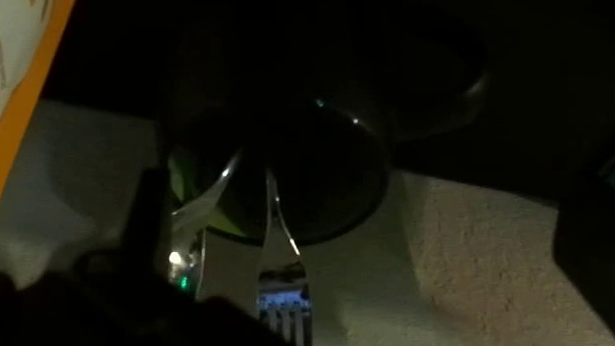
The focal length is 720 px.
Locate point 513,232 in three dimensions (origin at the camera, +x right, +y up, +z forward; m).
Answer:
(0.116, -0.033, 0.432)

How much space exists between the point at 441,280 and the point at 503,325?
0.119ft

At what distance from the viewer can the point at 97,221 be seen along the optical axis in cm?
35.7

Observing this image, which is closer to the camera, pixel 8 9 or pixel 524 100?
pixel 8 9

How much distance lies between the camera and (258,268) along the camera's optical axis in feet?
0.998

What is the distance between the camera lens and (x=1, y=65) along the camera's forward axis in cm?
21.2

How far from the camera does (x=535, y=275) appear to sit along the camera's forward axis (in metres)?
0.414

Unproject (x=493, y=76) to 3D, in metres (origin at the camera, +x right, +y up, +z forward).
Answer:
(0.093, 0.049, 0.374)

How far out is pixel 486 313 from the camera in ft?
1.276

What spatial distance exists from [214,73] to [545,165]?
0.777 ft

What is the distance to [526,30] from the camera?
35.2 cm

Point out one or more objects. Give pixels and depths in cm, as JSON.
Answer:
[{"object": "silver spoon", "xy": [184, 264], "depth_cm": 27.5}, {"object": "silver fork", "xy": [285, 282], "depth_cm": 29.9}]

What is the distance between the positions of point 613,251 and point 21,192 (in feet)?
0.954

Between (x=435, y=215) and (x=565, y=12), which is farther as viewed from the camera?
(x=435, y=215)

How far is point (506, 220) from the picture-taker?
436 millimetres

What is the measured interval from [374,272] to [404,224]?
0.040 meters

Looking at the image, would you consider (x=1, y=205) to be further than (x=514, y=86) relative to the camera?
No

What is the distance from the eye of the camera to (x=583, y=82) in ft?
1.234
